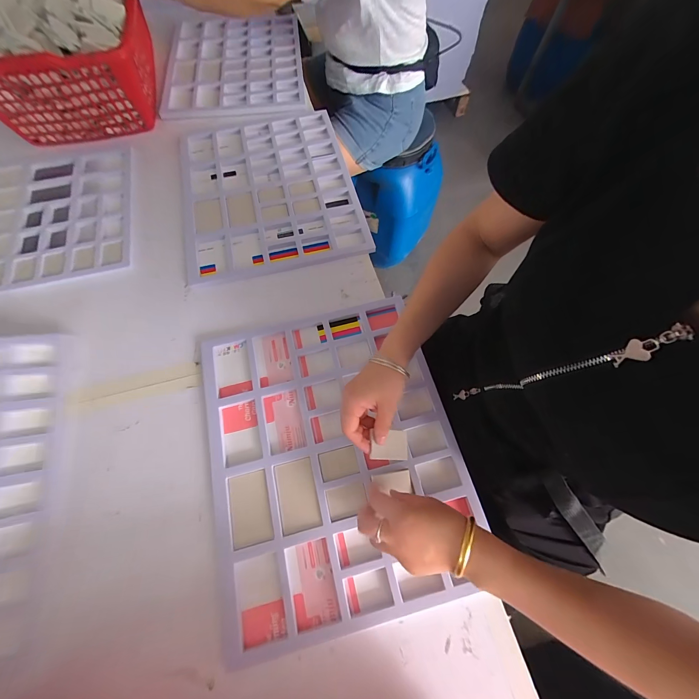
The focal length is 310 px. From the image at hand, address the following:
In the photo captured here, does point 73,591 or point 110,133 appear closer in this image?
point 73,591

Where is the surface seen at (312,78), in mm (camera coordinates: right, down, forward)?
(-108, -785, 891)

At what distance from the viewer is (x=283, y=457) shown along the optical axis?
44.2cm

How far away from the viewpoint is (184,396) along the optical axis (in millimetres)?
491

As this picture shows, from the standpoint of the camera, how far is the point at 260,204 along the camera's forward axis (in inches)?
24.32

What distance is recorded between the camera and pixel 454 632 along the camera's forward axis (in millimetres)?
376

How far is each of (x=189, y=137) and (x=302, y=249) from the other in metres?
0.410

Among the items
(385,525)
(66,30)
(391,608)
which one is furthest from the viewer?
(66,30)

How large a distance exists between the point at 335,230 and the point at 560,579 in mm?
589

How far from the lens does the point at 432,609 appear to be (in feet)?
1.238

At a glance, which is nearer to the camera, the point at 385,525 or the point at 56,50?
the point at 385,525

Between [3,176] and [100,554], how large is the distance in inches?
31.57

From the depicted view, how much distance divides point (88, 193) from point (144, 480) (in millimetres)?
586

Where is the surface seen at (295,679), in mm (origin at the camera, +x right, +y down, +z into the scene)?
(-64, 389, 363)

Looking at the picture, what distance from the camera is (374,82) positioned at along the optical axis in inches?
30.62

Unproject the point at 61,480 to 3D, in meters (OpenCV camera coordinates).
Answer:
(-0.399, 0.182, 0.427)

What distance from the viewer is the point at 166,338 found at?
1.695 ft

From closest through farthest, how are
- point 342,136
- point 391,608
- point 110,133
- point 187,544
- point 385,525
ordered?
point 385,525, point 391,608, point 187,544, point 110,133, point 342,136

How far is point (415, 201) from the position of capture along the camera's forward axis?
1.091m

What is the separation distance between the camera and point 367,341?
1.690ft

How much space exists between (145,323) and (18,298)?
0.218 m

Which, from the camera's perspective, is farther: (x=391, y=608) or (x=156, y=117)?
(x=156, y=117)

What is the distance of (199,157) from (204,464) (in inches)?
26.04
